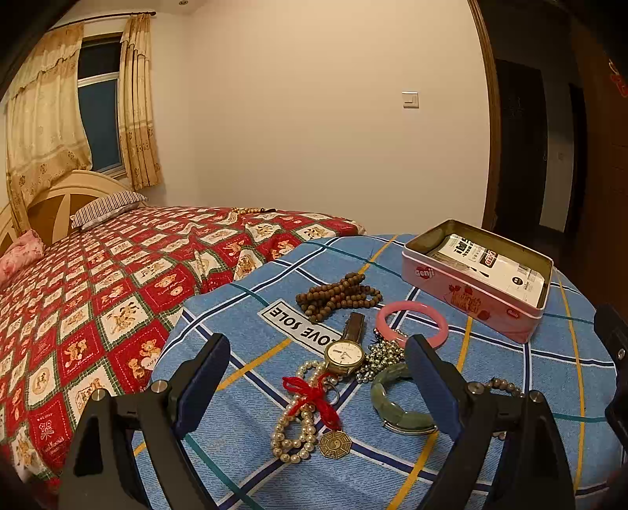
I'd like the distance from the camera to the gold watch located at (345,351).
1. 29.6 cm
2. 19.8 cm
2.
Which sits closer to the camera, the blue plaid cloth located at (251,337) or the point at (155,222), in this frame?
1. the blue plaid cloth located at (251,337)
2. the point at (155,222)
1.
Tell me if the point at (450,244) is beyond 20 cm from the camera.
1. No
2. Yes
2.
